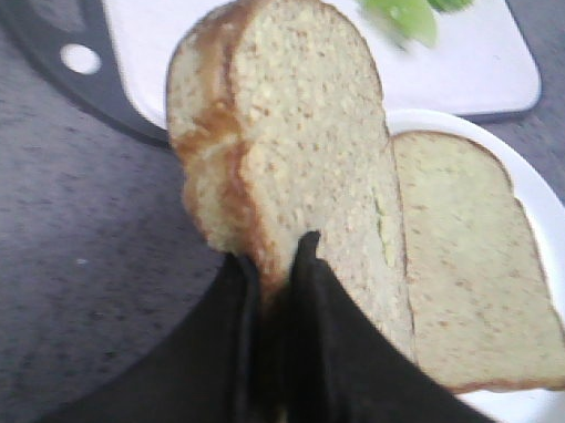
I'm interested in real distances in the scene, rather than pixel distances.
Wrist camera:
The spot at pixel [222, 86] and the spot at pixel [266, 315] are two inches apart.
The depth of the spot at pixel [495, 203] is thirteen inches.
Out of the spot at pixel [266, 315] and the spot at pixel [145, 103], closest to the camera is the spot at pixel [266, 315].
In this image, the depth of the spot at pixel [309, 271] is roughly four inches.
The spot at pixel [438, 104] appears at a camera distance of fourteen inches.
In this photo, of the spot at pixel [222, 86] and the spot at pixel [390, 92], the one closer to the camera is the spot at pixel [222, 86].
